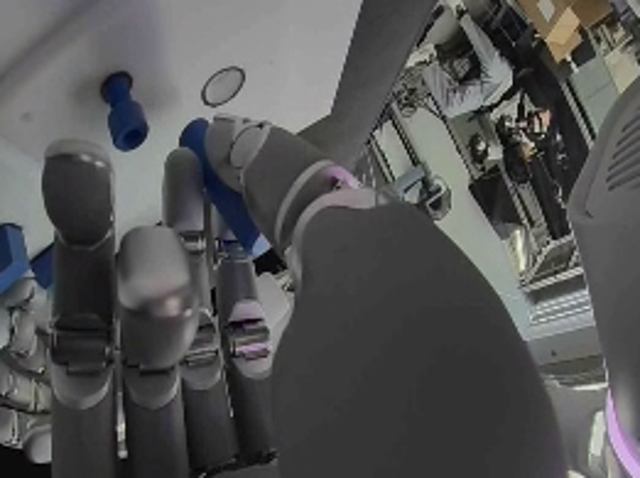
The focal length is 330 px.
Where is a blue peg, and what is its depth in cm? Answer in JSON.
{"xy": [126, 113], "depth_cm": 9.5}
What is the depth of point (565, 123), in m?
1.91
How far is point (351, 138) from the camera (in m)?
0.35
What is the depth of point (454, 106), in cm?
203.5
